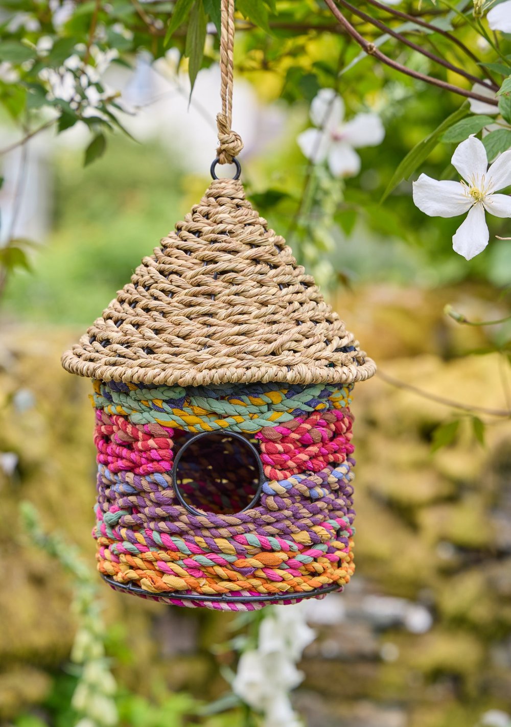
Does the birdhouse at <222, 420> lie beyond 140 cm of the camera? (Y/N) N.
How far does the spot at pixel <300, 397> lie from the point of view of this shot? 57.9 cm.
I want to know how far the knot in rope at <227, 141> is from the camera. 59.5 cm.
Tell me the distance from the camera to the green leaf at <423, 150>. 58.7 cm.
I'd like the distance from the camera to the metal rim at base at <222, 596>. 57.8 cm.
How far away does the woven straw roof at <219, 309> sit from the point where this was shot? 56.9 cm.
